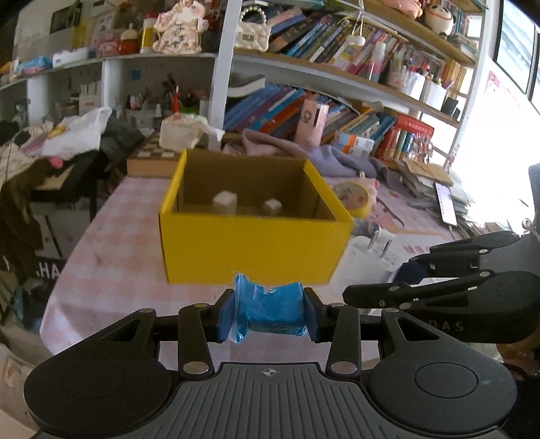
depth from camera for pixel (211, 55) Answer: 0.588 m.
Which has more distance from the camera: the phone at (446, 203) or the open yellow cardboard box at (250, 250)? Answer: The phone.
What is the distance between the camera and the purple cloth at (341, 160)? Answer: 0.754 m.
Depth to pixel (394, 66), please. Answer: 0.661 m.
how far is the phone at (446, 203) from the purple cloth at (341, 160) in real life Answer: 0.378 m.
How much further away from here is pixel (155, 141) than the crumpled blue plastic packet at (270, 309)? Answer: 0.475 m.
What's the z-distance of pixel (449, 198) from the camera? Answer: 0.681 m.
